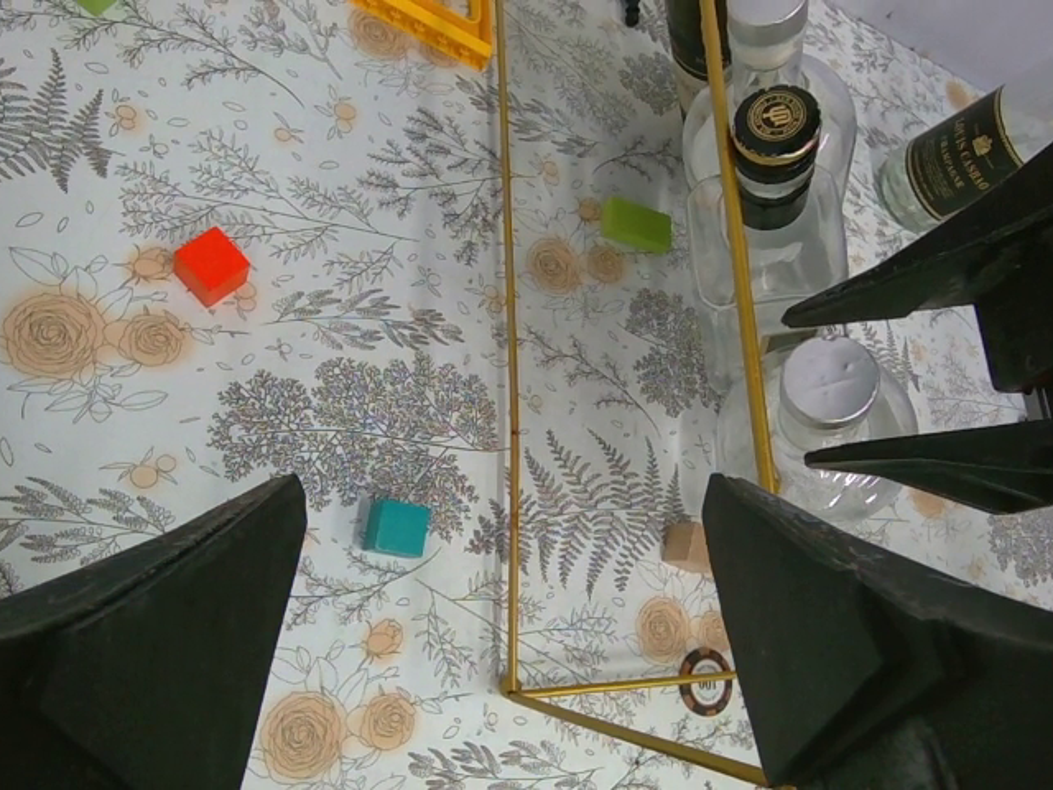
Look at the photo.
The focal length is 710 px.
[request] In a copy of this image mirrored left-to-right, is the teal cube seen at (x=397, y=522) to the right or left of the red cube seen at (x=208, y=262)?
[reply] left
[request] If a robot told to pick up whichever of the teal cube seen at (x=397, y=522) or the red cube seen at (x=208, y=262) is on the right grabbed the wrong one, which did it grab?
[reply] the red cube
